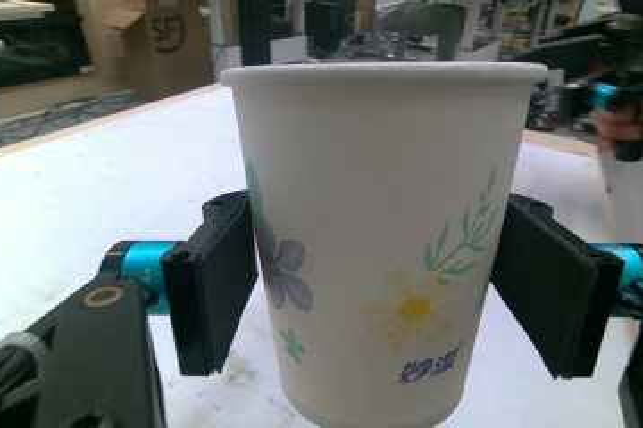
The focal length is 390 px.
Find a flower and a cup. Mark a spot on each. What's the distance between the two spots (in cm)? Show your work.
Flower: pixel (408, 318), depth ≈ 8.2 cm
Cup: pixel (381, 141), depth ≈ 6.7 cm
Gap across the image ≈ 3.6 cm
Depth gap = 8.2 - 6.7 = 1.5 cm
Total distance = √(gap across the image² + depth gap²) = √(3.6² + 1.5²) = 3.9 cm
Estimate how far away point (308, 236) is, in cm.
7.9
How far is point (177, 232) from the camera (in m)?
0.27
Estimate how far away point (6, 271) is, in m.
0.23
